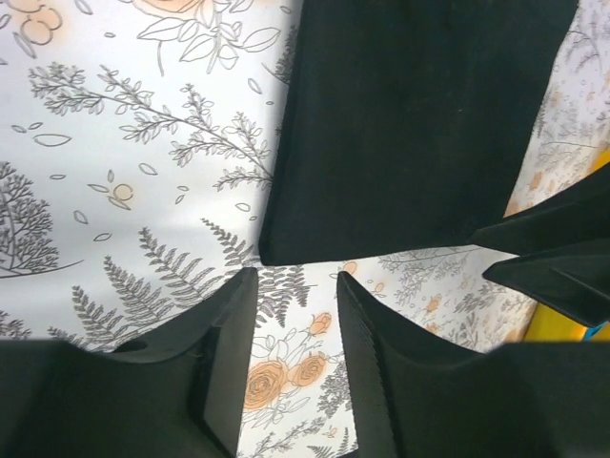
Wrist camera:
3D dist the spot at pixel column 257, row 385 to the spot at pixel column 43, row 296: 5.7 inches.
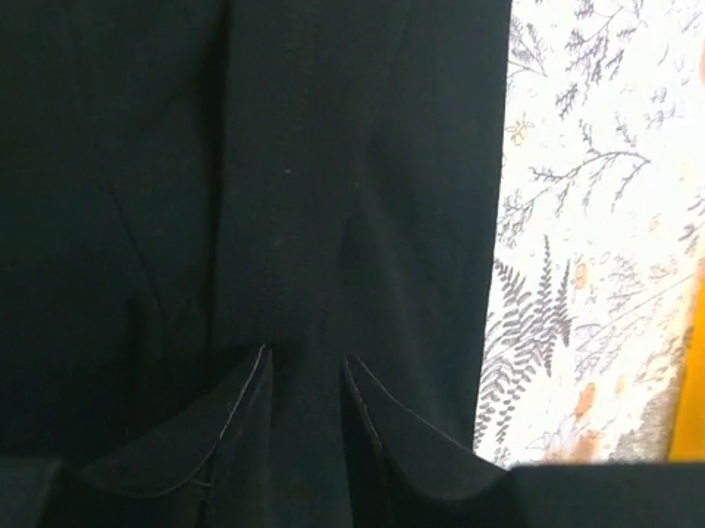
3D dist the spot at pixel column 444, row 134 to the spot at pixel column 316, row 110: 2.3 inches.
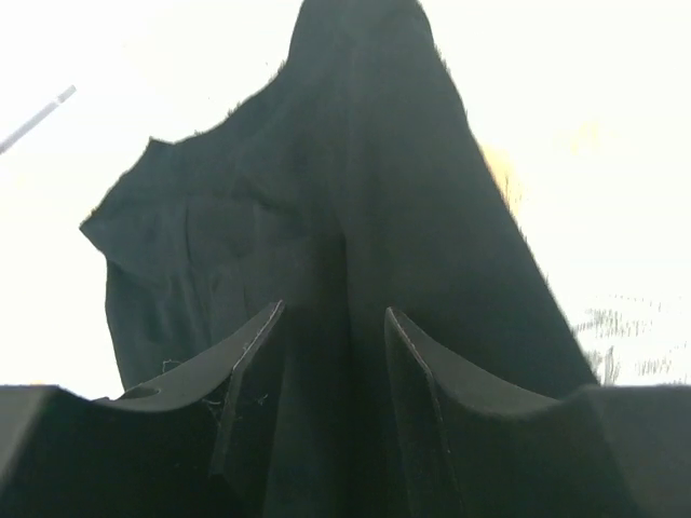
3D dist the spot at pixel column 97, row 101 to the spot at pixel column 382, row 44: 8.9 inches.
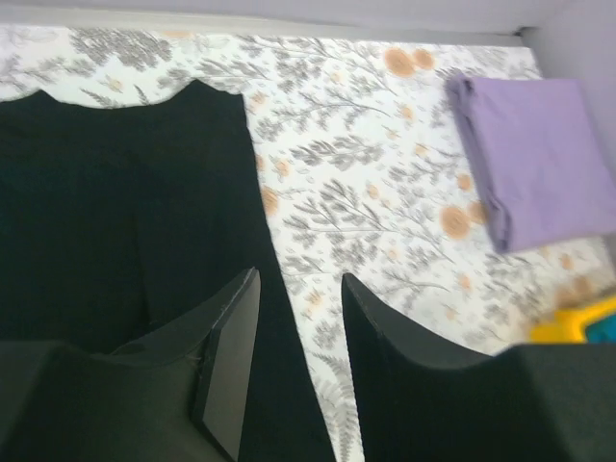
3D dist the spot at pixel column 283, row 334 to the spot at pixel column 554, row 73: 22.6 inches.
